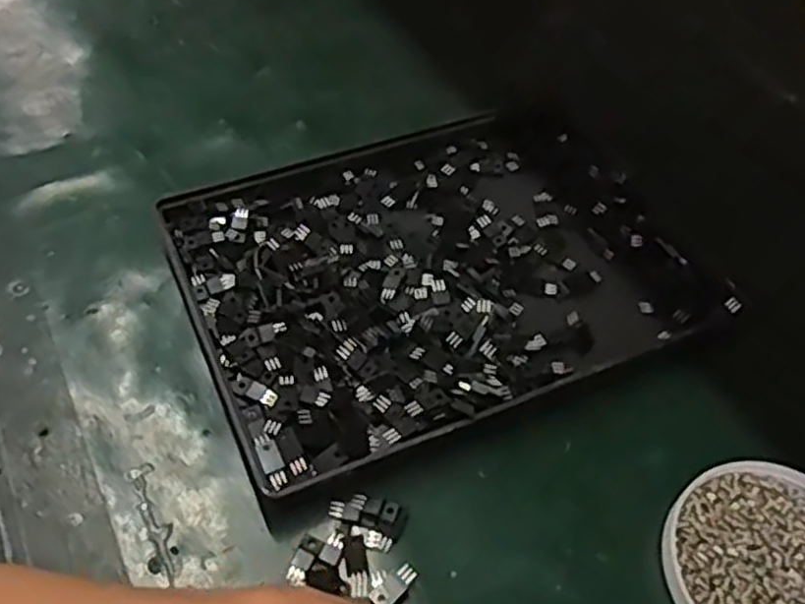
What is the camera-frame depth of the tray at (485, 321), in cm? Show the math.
Opposite edges: (247, 470), (735, 283)
True size across the view ≈ 29.8 cm
Size in the image = √((735 - 247)² + (470 - 283)²) = 523 px
Focal length ≈ 750 px
Depth = focal length · true size / size in the image = 750 · 29.8 / 523 = 42.7 cm
